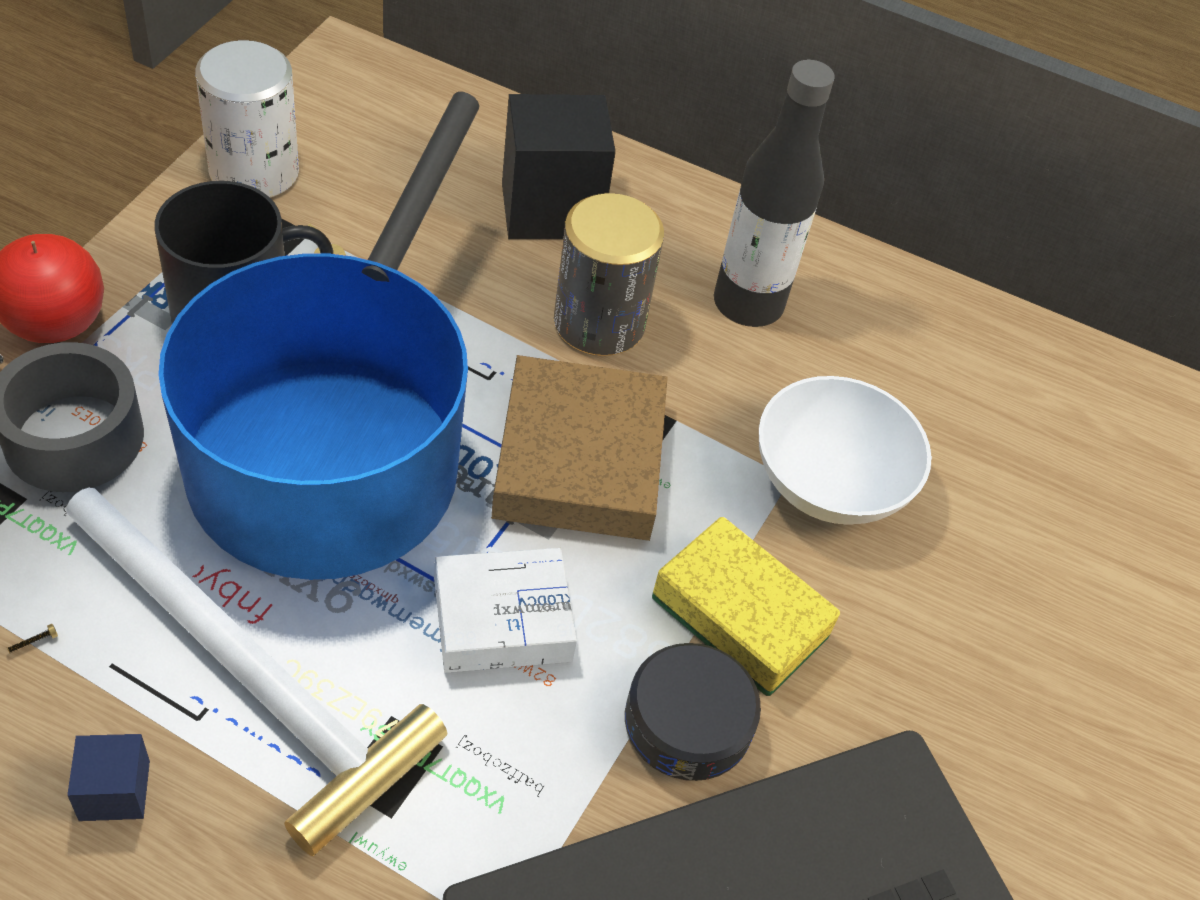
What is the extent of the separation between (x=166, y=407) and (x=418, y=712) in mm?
251

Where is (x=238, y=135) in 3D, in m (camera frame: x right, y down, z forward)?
(-0.285, -0.248, 1.134)

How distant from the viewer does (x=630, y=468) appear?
3.365 ft

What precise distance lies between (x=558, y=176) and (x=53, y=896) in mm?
639

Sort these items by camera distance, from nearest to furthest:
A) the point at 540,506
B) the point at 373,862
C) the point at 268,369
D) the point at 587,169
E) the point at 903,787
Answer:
the point at 373,862 < the point at 903,787 < the point at 540,506 < the point at 268,369 < the point at 587,169

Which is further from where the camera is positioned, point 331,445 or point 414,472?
point 331,445

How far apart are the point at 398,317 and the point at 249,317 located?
0.105 metres

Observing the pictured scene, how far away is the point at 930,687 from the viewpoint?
0.984 metres

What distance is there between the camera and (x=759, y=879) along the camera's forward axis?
2.870 feet

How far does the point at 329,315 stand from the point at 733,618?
1.207ft

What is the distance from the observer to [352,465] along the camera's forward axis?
1037 mm

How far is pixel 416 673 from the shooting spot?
94.6 centimetres

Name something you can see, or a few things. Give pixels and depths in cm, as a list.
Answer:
- box (503,610): 94.9 cm
- bottle (776,205): 106.6 cm

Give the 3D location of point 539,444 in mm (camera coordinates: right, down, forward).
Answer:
(-43, -4, 1029)

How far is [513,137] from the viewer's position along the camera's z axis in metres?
1.136

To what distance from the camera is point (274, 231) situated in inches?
42.32

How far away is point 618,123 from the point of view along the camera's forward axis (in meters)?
1.441

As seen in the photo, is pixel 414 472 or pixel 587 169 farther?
pixel 587 169
